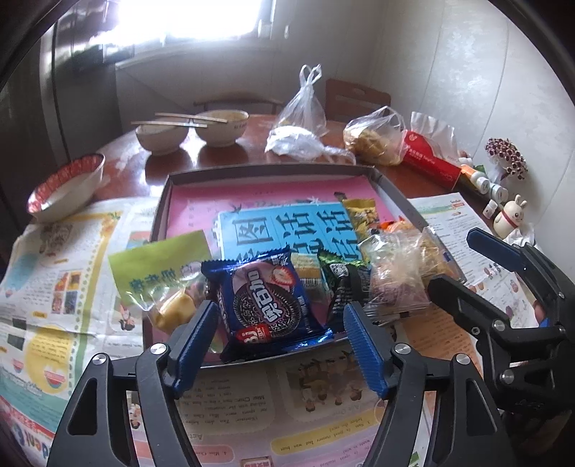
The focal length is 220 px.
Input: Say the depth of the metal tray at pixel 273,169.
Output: Roughly 28.7cm.
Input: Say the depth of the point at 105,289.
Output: Roughly 16.8cm.
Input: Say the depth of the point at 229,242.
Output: Roughly 22.0cm.
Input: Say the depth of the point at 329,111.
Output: Roughly 100.3cm.
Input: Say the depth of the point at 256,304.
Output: Roughly 13.2cm.
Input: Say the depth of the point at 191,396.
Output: Roughly 12.6cm.
